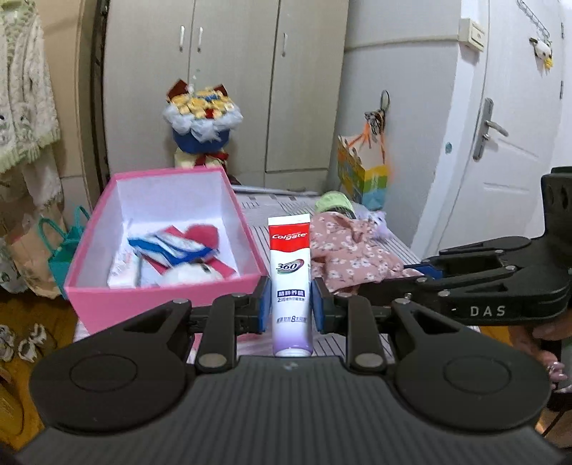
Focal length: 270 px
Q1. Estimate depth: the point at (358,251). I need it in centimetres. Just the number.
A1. 18.4

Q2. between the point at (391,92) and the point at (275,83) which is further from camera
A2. point at (275,83)

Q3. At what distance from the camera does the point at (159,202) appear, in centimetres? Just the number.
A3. 45.7

